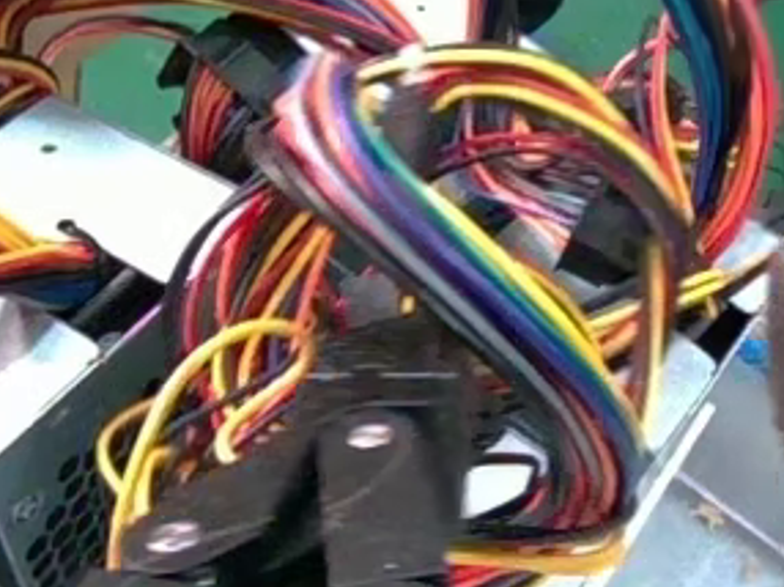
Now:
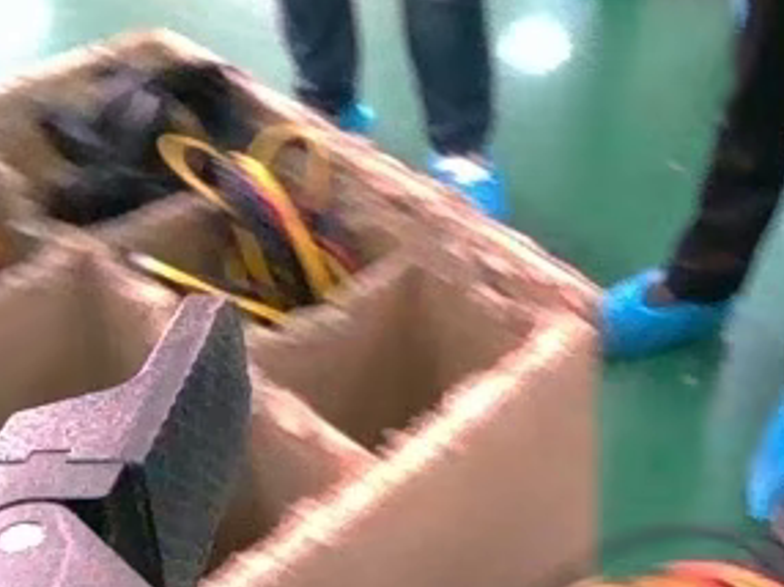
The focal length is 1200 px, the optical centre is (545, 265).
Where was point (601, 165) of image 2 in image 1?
out of view
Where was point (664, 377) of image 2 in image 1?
out of view
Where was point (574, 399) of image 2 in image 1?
out of view
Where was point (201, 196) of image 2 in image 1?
out of view
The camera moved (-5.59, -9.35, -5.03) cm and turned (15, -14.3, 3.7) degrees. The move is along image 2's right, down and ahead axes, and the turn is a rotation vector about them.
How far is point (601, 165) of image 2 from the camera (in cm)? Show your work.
In image 1: out of view, so can't triangulate
Depth by eye ≈ 219.8 cm
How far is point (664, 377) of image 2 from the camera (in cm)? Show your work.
In image 1: out of view, so can't triangulate
Depth by eye ≈ 176.2 cm
